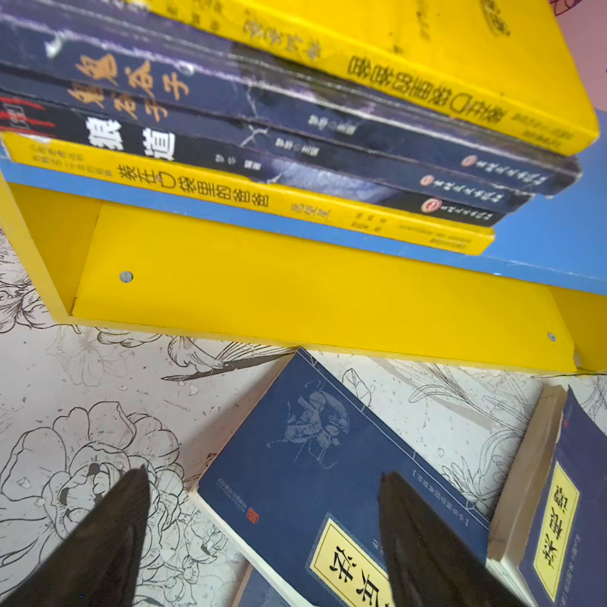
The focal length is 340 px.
(1) The gripper should back off from the top navy book seen at (94,43); which way should it move sideways?
Options: right | left
Solution: right
(2) Is the dark book seen at (23,115) positioned on the right or on the left of the yellow book seen at (117,167), as seen in the image?
Options: left | right
Solution: left
(3) Regarding the picture, is the yellow book seen at (117,167) down or up from the top navy book seen at (94,43)?
Options: down | up
Solution: down
(4) To reach where the yellow book seen at (117,167) sits, must the top navy book seen at (94,43) move closer to the camera or farther from the camera?
Options: closer | farther
Solution: farther
